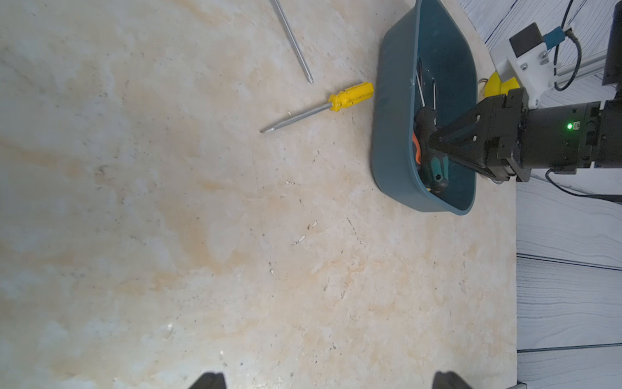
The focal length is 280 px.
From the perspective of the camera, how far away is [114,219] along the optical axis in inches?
7.02

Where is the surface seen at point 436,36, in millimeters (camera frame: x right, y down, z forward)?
(178, -206, 404)

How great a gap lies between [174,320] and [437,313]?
367 mm

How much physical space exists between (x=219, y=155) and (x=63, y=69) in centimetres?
9.8

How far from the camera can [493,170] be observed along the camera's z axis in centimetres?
29.6

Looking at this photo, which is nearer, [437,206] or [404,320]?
[437,206]

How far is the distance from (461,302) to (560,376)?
0.392m

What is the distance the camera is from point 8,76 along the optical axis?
0.161m

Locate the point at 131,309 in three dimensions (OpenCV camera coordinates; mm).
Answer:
(-115, 70, 176)

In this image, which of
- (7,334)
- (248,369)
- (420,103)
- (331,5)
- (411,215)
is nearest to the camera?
(7,334)

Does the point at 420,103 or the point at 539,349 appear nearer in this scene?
the point at 420,103

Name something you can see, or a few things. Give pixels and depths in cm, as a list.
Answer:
- box (395,89): 32.2 cm

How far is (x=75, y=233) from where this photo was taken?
0.544ft

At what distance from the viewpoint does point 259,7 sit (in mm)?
272

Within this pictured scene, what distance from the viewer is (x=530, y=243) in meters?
0.672

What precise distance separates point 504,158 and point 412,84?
4.54 inches

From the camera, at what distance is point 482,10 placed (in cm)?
62.3

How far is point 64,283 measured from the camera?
0.522 feet
